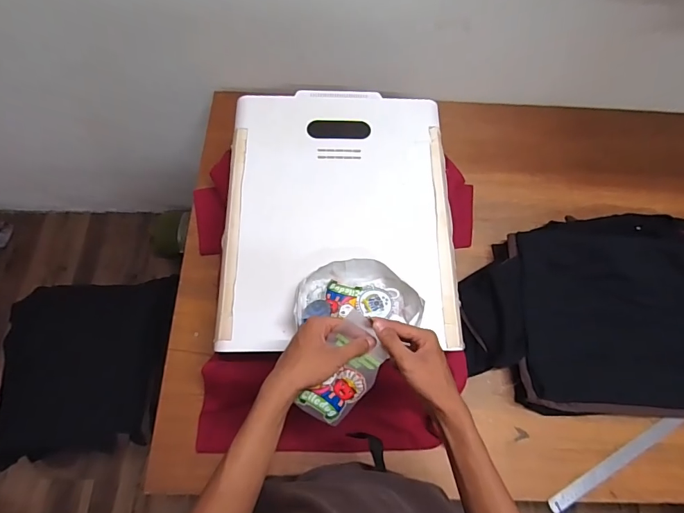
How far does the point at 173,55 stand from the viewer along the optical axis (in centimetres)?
190.5

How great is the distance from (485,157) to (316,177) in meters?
0.470

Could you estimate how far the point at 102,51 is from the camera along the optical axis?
1.731m

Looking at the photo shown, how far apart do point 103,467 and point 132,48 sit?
169.8cm

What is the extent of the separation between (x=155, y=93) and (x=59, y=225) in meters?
0.732

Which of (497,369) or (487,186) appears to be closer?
(497,369)

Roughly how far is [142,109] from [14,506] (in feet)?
5.294

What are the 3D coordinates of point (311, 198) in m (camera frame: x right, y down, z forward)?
(-0.055, -0.106, 0.748)

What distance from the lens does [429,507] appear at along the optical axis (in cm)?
37.9

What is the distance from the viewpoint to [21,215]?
5.744ft

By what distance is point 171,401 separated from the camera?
2.527ft

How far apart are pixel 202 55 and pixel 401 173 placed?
1.653m

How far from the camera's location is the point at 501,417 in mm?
784

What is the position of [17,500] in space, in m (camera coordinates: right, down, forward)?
(-1.077, 0.809, 1.354)

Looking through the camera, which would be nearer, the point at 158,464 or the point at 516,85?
the point at 158,464

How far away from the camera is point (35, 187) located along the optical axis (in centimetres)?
175.2

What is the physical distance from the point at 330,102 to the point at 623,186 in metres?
0.721

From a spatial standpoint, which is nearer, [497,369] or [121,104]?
[497,369]

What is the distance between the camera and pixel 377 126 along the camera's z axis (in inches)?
31.39

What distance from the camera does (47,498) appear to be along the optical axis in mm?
1352

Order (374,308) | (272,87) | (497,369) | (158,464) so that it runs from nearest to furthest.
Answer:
(374,308) → (158,464) → (497,369) → (272,87)

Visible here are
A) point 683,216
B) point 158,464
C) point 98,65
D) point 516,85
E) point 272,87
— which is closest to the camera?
point 158,464

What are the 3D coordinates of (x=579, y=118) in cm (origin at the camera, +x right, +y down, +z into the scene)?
(62.7, -36.5, 107.6)
